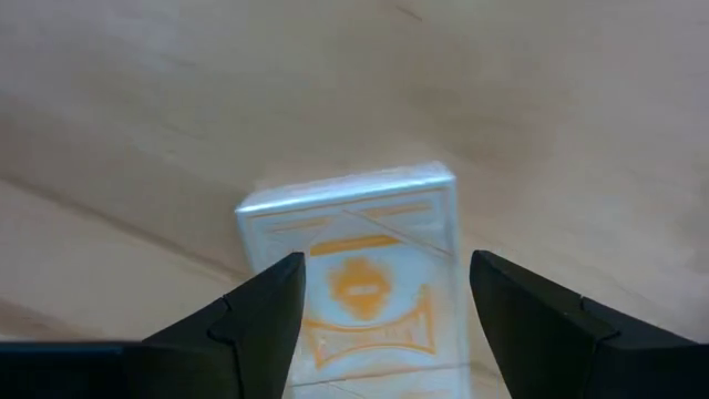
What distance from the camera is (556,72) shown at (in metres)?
0.110

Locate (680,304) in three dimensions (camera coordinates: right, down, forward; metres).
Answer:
(0.126, 0.039, 0.139)

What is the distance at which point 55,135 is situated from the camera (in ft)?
0.396

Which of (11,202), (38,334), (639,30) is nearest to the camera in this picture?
(639,30)

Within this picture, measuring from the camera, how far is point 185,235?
0.435 feet

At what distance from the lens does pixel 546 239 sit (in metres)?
0.130

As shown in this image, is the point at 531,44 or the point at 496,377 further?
the point at 496,377

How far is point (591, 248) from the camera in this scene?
0.131 metres

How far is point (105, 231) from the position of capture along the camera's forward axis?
133 mm

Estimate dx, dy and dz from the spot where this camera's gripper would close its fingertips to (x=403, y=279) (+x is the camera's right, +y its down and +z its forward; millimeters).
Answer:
(5, 6, 10)

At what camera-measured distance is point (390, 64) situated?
11.0 cm

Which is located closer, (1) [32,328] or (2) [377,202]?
(2) [377,202]

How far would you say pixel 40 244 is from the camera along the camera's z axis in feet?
0.444

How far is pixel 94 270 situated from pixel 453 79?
0.494 feet

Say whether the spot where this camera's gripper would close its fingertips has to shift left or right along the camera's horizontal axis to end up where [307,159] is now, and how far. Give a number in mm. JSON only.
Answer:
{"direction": "left", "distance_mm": 27}

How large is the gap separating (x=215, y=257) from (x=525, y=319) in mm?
107

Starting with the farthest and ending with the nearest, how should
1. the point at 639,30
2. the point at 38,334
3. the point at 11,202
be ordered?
the point at 38,334
the point at 11,202
the point at 639,30

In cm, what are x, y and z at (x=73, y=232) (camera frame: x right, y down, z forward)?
(-10.6, 1.1, 13.3)

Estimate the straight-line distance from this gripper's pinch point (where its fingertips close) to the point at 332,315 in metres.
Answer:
0.030

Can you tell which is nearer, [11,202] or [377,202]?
[377,202]

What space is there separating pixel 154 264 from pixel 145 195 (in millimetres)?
28

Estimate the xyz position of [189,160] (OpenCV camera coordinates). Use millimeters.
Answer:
(-57, -15, 122)

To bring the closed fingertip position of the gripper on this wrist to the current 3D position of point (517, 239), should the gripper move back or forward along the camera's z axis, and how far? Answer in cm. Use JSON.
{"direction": "forward", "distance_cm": 2.1}

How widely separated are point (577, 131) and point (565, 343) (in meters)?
0.078

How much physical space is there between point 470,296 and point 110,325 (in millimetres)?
148

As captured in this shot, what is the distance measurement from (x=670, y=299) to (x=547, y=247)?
0.057 meters

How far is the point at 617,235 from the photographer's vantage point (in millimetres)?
129
